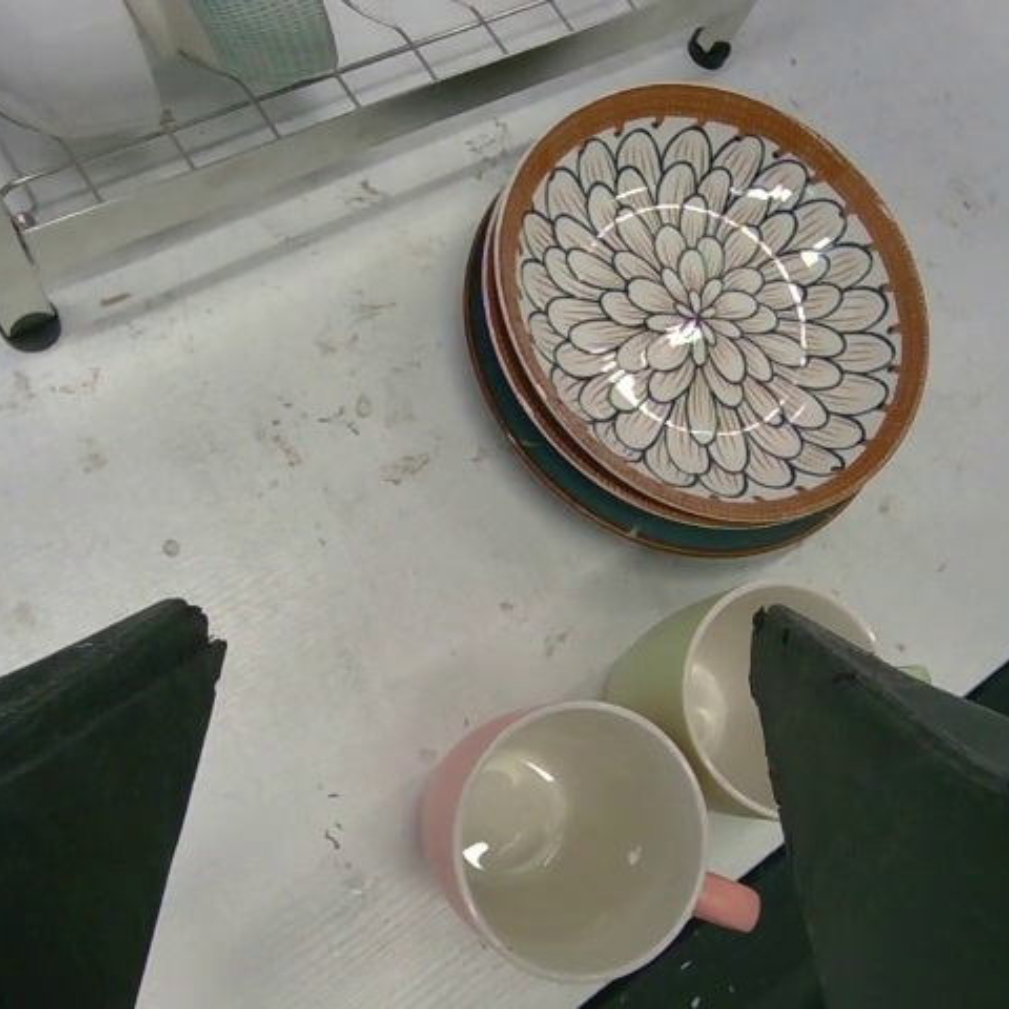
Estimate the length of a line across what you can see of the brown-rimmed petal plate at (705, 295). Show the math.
True span ≈ 20.3 cm
Edge pixels: (544, 136), (877, 469)
Apparent span = √((877 − 544)² + (469 − 136)²) = 471 px
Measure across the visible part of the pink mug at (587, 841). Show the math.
True span ≈ 8.4 cm
Edge pixels: (455, 911), (699, 783)
Apparent span = √((699 − 455)² + (911 − 783)²) = 276 px
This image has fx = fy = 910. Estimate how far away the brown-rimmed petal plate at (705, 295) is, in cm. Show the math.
Depth = focal length × true span ÷ apparent span = 910 × 20.3 ÷ 471 = 39.2 cm
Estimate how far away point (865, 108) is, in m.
0.526
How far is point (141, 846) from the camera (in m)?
0.120
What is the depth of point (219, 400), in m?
0.382
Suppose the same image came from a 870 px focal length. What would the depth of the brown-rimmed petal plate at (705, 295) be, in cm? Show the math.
Depth = focal length × true span ÷ apparent span = 870 × 20.3 ÷ 471 = 37.5 cm
